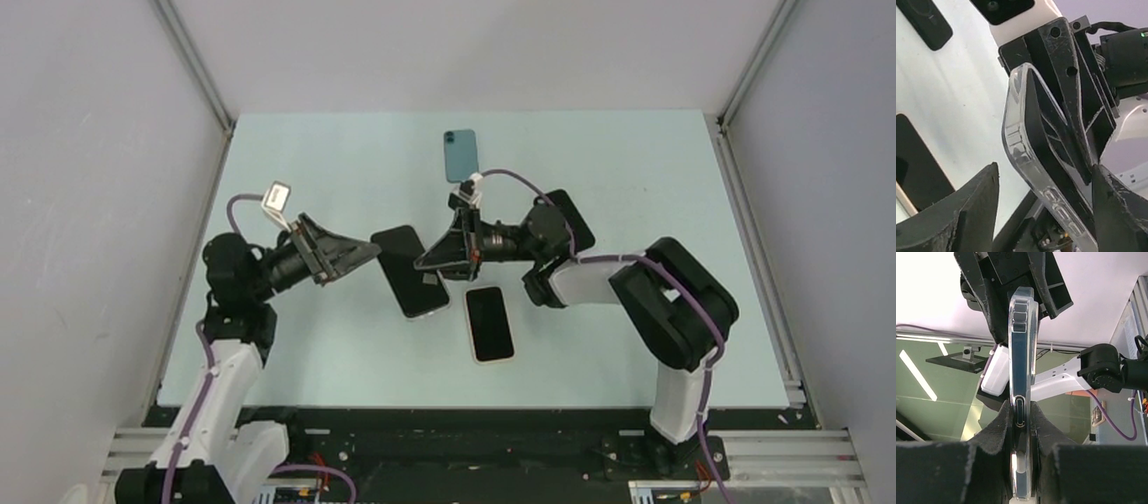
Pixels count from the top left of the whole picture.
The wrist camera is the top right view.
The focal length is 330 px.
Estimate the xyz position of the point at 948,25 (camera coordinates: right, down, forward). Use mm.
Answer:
(-124, -171, 573)

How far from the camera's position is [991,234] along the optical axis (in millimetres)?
128

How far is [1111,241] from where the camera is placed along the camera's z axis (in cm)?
9.6

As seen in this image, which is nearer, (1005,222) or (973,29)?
(1005,222)

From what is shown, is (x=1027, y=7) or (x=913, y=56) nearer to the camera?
(x=1027, y=7)

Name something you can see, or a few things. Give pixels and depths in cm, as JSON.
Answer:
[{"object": "dark phone", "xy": [1043, 143], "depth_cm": 14.7}, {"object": "white-edged phone", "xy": [906, 162], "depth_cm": 39.7}]

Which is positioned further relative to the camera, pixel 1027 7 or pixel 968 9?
pixel 968 9

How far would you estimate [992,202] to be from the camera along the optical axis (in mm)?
133

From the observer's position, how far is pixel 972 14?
2.238 feet

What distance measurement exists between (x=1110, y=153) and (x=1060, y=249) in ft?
1.288

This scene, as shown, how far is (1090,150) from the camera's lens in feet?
0.708

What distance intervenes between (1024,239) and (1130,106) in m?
0.310

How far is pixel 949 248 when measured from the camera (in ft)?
0.251

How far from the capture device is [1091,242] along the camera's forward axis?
17.8cm

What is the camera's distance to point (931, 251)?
6.5cm

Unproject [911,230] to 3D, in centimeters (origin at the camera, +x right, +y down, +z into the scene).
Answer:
(-2.5, 2.4, 7.7)

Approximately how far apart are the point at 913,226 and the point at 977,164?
455 millimetres

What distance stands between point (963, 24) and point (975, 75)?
10.6cm
